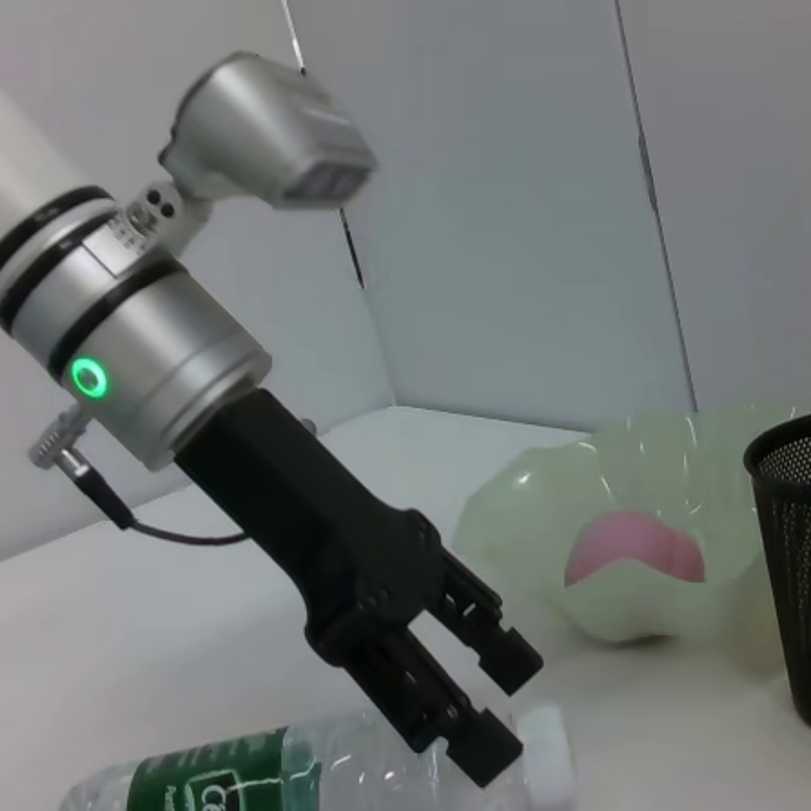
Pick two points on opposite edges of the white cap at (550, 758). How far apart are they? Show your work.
True span ≈ 1.7 cm
Edges: (523, 763), (570, 756)
Span in the image = √((570 - 523)² + (763 - 756)²) = 48 px
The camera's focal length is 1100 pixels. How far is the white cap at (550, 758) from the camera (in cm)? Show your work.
Depth = focal length × true span / span in the image = 1100 × 1.7 / 48 = 39.0 cm
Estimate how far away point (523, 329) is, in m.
0.875
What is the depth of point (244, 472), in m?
0.364
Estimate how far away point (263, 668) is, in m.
0.580
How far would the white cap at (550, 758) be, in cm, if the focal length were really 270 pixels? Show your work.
Depth = focal length × true span / span in the image = 270 × 1.7 / 48 = 9.6 cm
